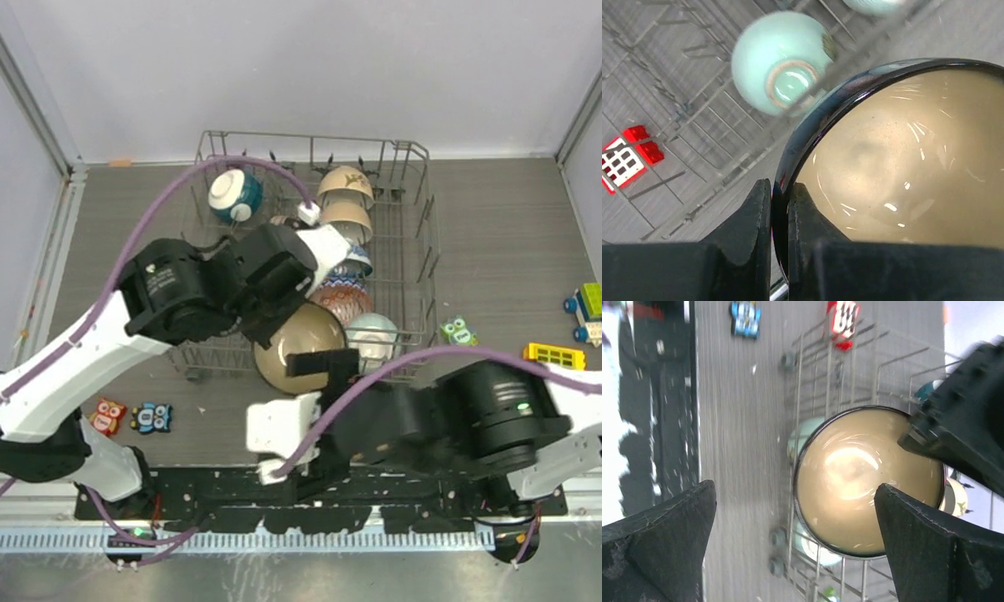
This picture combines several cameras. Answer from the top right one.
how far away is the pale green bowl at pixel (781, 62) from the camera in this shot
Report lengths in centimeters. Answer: I'd estimate 33.3 centimeters.
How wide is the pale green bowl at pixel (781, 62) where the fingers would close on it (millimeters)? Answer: The pale green bowl at pixel (781, 62): about 112 millimeters.
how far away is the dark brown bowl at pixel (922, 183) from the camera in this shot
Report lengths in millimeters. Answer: It's 174 millimeters away.
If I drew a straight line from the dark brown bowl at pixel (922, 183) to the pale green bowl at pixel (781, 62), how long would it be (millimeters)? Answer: ~203 millimeters
